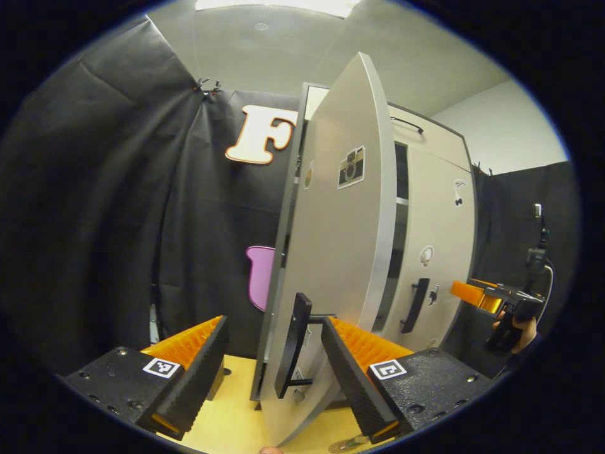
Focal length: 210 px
What's the camera depth reading for the surface at [383, 241] in cm? No need to be exact. Don't use digits.
=> Twelve centimetres
Please tell me the depth of the surface at [291, 229] as seen from the camera. Measure in cm. No need to be exact. Don't use digits.
=> Thirty-six centimetres
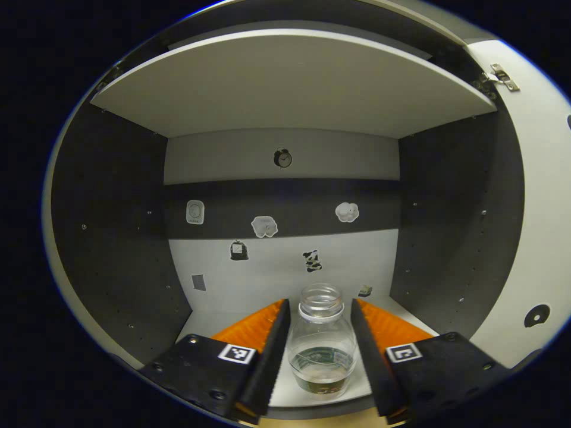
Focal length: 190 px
What's the camera depth reading for the surface at [276, 176] in cm? No need to be exact. Don't use digits.
=> Thirty-two centimetres
Please tell me the depth of the surface at [183, 186] as seen from the camera. Measure in cm. No need to be exact. Don't use digits.
=> Thirty-two centimetres
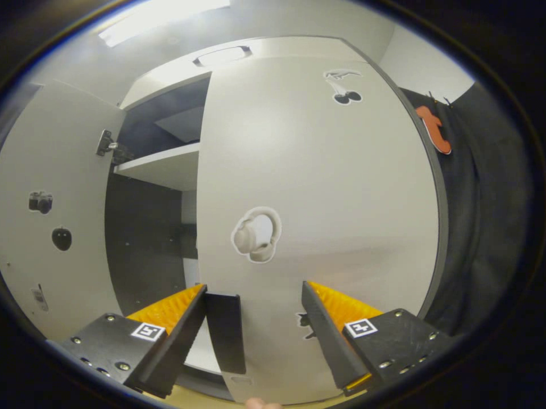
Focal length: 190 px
What's the camera depth reading for the surface at [229, 228] in cm? No need to be exact. Don't use digits.
=> Seventeen centimetres
Please tell me the depth of the surface at [206, 313] as seen from the camera. Measure in cm. No need to be exact. Don't use digits.
=> Thirteen centimetres
